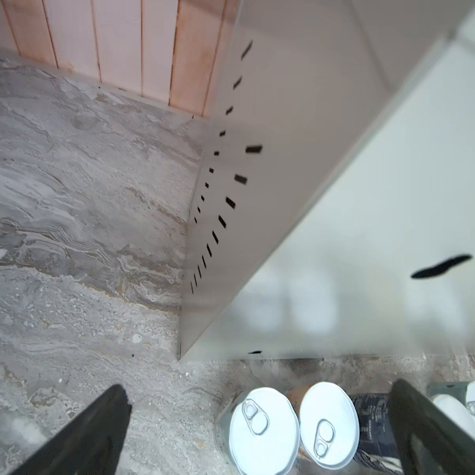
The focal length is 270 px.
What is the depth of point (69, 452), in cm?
6.5
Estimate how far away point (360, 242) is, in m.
0.091
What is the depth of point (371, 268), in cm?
11.0
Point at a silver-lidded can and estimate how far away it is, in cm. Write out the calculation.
Location: (255, 421)
Edges: (214, 431), (299, 431)
Size in pixels = 299 - 214 = 85 px
Physical size ≈ 8.9 cm
Distance = focal length × physical size / size in pixels = 270 × 8.9 / 85 = 28.3 cm
